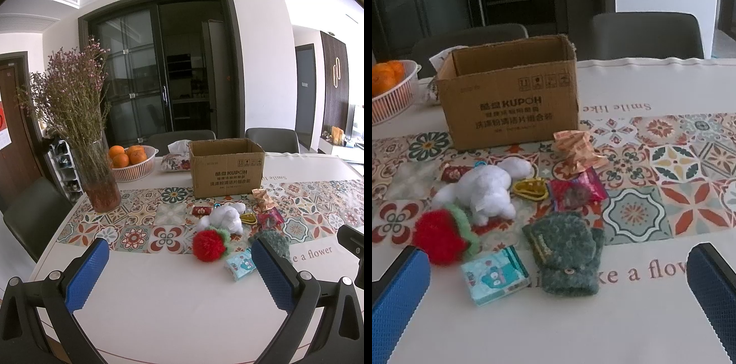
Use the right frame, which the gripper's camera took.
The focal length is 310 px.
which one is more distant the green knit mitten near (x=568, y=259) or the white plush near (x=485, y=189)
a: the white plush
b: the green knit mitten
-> a
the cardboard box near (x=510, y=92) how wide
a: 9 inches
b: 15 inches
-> a
